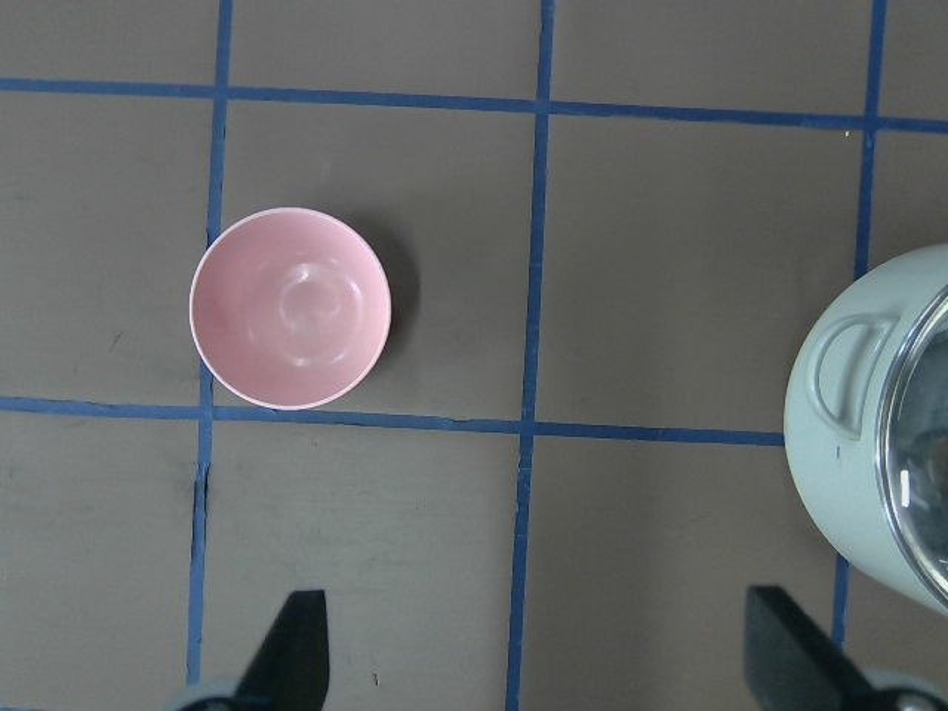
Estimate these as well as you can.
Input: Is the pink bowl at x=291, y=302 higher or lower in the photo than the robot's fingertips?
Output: The pink bowl at x=291, y=302 is higher in the photo.
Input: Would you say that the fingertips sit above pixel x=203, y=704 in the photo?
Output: Yes.
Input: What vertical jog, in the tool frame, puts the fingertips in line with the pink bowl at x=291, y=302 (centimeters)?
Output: Move the gripper 6.1 cm up.
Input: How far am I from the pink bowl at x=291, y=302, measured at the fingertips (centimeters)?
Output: About 39.0 cm straight-line.
